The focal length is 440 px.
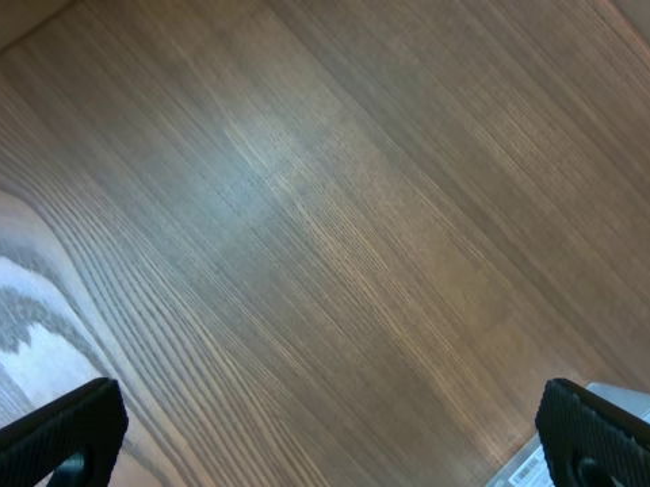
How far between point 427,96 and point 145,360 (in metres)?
0.347

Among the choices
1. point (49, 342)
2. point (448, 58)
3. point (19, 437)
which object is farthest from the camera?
point (448, 58)

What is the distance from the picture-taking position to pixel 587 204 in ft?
1.346

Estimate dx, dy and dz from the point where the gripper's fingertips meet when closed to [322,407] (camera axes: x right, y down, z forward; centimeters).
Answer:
(-0.3, 10.9, 28.6)

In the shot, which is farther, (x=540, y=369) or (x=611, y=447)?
(x=540, y=369)

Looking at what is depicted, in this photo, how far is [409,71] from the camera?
1.356 ft

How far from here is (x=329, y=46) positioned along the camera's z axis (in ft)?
1.349

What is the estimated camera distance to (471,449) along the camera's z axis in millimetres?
385

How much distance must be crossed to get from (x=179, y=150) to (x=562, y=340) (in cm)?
38.9

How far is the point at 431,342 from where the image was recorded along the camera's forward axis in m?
0.391

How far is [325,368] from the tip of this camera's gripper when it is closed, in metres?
0.299

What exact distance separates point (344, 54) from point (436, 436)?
0.358 m

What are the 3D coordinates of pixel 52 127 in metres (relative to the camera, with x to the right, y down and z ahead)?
(-0.241, -0.102, 0.391)

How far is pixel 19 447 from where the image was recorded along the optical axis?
0.217 feet

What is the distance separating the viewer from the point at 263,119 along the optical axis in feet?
1.317

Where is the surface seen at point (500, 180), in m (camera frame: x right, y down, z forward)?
(0.165, -0.059, 0.408)

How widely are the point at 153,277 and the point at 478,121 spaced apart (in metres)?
0.329

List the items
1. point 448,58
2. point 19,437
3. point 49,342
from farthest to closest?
point 448,58 → point 49,342 → point 19,437

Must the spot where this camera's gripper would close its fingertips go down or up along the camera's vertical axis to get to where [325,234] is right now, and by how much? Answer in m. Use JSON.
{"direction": "up", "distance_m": 0.042}

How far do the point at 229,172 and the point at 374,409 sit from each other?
9.67 inches

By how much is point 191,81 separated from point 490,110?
11.02 inches

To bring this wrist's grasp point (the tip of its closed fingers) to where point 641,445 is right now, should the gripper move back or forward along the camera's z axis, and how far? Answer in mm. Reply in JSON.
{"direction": "back", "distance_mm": 31}

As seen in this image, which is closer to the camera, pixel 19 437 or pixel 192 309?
pixel 19 437

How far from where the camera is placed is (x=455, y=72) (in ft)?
1.364

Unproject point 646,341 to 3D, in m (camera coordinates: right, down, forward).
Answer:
(0.303, 0.092, 0.402)

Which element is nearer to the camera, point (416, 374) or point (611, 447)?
point (611, 447)

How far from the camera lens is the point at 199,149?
39.6 centimetres
